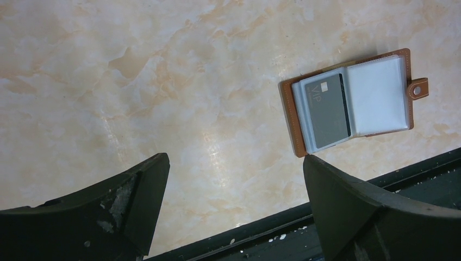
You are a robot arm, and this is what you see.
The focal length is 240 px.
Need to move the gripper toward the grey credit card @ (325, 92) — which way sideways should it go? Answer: right
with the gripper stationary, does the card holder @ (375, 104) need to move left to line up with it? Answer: yes
